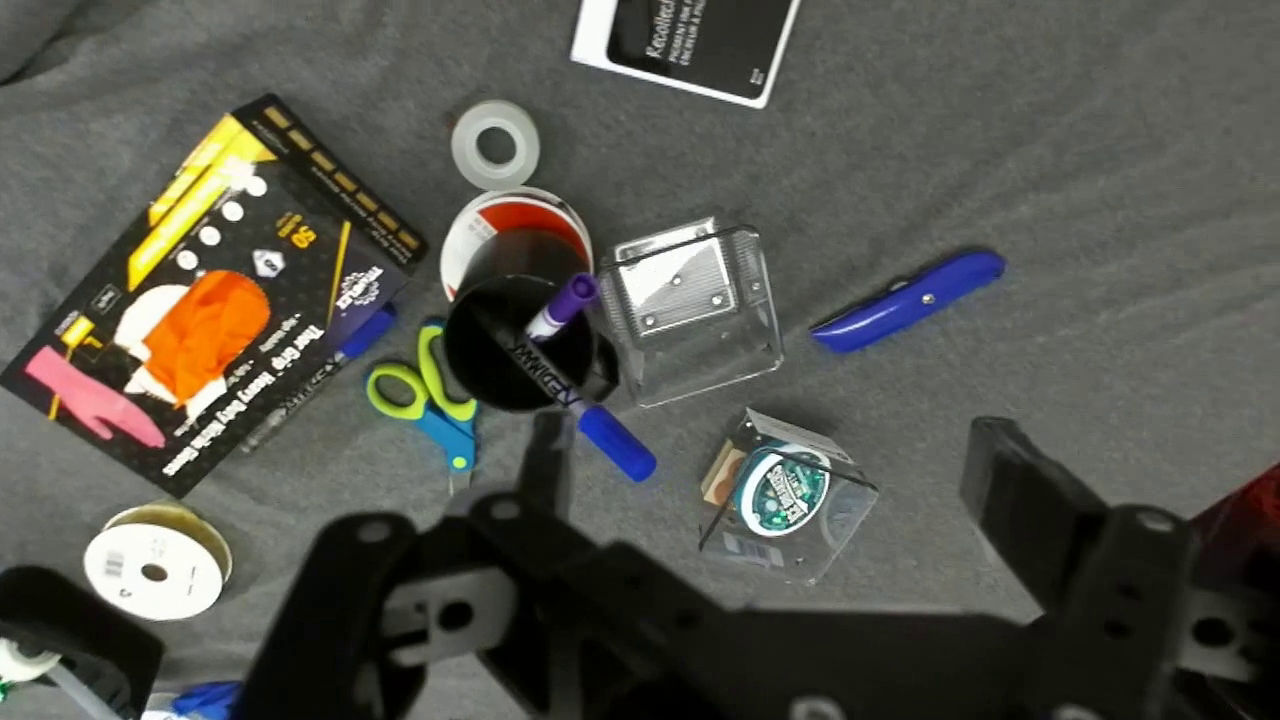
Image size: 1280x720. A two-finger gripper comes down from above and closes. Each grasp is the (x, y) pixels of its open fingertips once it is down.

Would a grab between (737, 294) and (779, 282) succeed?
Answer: Yes

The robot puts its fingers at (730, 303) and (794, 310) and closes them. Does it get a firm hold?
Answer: Yes

